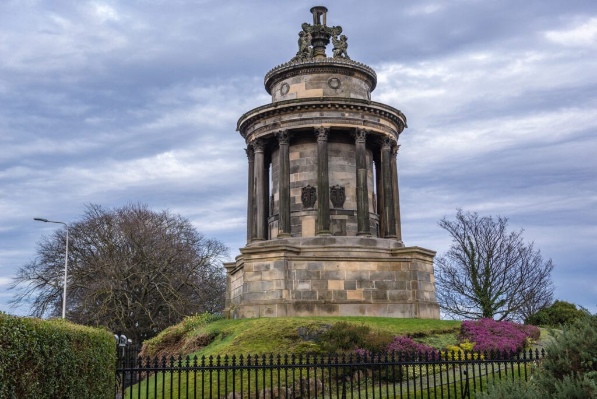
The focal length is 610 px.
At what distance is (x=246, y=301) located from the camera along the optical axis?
2698 cm

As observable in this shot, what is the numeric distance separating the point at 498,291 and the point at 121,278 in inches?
991

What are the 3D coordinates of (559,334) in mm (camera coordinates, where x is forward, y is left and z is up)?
(9078, -3895, -2015)

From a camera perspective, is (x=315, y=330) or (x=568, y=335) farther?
(x=315, y=330)

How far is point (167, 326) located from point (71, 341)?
32.8 meters

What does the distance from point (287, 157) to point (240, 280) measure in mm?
6650

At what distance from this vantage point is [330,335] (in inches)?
786

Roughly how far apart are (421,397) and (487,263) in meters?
29.3

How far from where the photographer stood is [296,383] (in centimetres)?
1594

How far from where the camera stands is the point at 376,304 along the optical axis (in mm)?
27484

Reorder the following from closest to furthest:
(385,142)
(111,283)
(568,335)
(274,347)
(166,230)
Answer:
(568,335) < (274,347) < (385,142) < (111,283) < (166,230)

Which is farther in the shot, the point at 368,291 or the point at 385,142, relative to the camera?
the point at 385,142

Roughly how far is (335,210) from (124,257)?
1917cm

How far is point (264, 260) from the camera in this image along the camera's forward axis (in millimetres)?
27156

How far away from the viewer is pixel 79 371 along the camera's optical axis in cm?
1148

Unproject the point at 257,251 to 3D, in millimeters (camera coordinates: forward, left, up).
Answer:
(27141, 1835, -2329)

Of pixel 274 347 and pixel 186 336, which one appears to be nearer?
pixel 274 347

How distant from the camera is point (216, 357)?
19.8m

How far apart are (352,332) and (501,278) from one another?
2437 cm

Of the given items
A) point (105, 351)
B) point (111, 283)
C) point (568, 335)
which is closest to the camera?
point (568, 335)

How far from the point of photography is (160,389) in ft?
56.7

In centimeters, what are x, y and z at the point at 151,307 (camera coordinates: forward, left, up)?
(4297, 1040, -760)

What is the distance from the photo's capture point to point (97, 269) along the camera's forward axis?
4194cm
